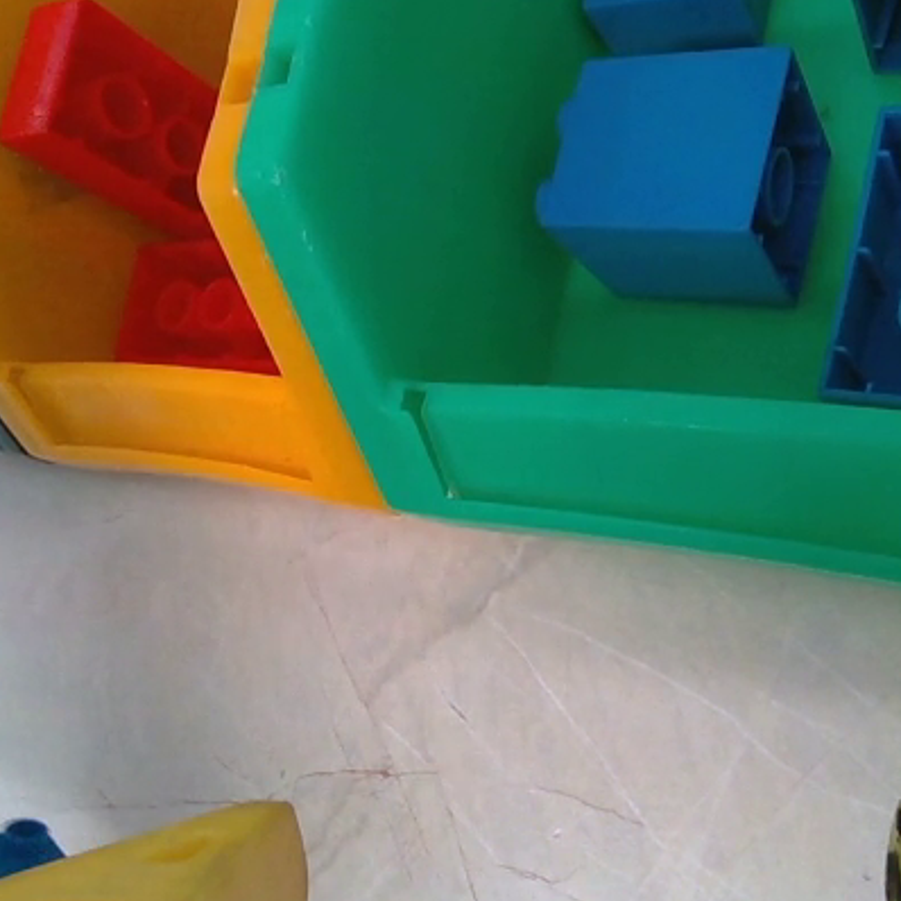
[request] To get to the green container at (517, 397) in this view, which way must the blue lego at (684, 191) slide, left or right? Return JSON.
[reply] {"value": "left"}
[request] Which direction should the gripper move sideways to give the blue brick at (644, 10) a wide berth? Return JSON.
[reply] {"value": "left"}
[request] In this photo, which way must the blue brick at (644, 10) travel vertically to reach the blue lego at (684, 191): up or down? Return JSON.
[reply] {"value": "down"}
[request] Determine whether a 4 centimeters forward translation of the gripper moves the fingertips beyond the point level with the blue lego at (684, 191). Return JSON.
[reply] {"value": false}
